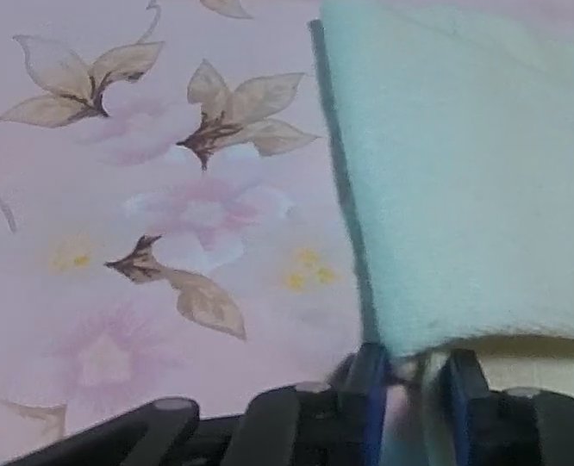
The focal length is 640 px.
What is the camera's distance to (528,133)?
0.672ft

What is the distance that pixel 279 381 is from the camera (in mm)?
150

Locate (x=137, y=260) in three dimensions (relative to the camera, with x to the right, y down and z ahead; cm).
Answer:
(-4.0, 0.7, 16.6)

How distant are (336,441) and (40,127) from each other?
0.446 ft

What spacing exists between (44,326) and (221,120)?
8.9cm

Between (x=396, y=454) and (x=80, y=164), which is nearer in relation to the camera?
(x=396, y=454)

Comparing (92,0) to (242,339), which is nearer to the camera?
(242,339)

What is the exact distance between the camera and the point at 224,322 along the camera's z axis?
0.518 ft

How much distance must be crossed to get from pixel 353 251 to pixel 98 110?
93mm

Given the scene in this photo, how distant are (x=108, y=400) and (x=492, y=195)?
0.395ft

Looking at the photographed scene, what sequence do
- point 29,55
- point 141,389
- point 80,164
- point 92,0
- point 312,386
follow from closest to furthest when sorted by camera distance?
1. point 312,386
2. point 141,389
3. point 80,164
4. point 29,55
5. point 92,0

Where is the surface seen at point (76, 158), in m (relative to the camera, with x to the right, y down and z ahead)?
(-0.064, -0.021, 0.184)

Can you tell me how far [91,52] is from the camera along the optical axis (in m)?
0.21

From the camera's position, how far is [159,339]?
15.2cm

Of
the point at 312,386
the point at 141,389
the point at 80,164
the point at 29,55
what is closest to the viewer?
the point at 312,386

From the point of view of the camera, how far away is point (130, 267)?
16.4 centimetres

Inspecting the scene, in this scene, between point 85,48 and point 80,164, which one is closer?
point 80,164

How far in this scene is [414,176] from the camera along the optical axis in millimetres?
184

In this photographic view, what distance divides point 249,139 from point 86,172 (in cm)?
5.2

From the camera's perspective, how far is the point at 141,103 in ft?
0.66

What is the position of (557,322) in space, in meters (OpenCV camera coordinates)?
(0.068, 0.024, 0.152)

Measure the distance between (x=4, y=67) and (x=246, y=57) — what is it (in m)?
0.09

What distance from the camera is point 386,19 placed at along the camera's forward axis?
0.759 ft
